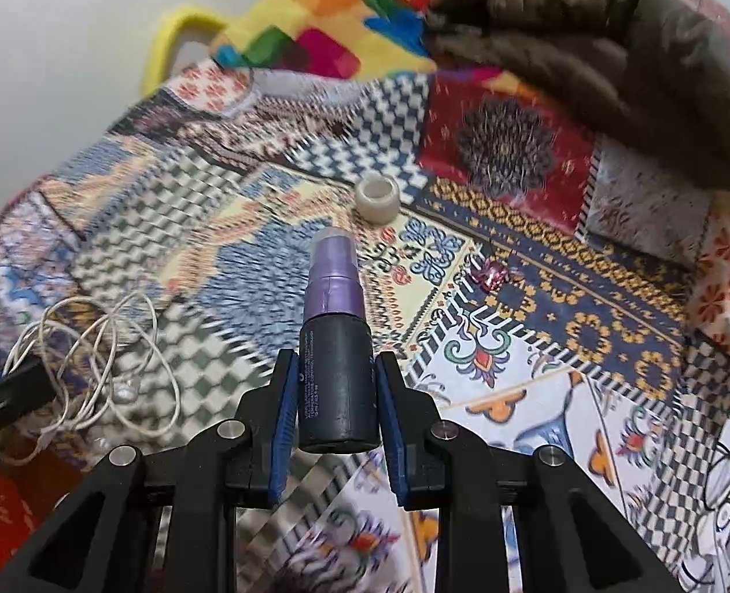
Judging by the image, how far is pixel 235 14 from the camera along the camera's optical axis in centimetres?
99.7

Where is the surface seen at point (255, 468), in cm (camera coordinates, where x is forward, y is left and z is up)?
(7.1, 2.3, -3.9)

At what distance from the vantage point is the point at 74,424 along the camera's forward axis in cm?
20.6

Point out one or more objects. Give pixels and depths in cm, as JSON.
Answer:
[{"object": "bed", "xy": [545, 251], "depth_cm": 27.2}, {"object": "dark spray bottle", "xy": [336, 355], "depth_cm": 11.0}]

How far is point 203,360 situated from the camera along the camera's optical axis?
236 mm

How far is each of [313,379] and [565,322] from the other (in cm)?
21.3

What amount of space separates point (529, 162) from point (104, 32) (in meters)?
1.21

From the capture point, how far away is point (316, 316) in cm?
12.1

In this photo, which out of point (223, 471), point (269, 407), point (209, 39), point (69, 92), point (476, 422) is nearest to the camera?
point (223, 471)

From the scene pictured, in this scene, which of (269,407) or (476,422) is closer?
(269,407)

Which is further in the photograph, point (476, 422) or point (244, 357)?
point (244, 357)

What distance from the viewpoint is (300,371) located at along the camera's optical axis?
0.367 feet

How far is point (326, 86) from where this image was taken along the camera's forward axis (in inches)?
18.49

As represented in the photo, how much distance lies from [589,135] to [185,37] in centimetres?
129.1

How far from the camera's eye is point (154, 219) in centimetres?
32.3

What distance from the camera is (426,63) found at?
45.2 cm

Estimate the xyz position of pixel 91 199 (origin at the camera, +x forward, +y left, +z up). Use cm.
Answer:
(31.6, 31.8, 11.0)

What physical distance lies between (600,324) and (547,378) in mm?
69
